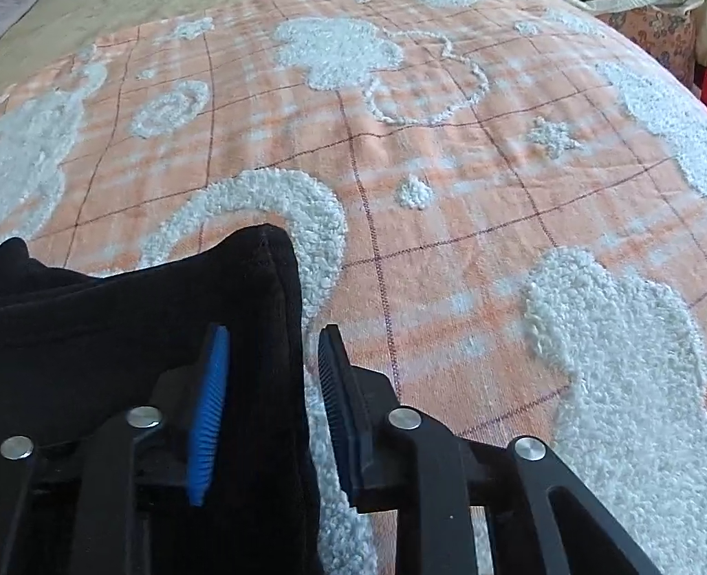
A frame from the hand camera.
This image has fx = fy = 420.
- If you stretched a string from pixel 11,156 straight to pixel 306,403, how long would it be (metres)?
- 0.316 metres
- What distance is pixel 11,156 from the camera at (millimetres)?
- 248 millimetres
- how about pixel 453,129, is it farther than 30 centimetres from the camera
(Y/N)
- N
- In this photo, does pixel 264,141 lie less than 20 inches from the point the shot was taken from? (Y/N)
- Y
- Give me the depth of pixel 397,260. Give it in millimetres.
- 169 millimetres
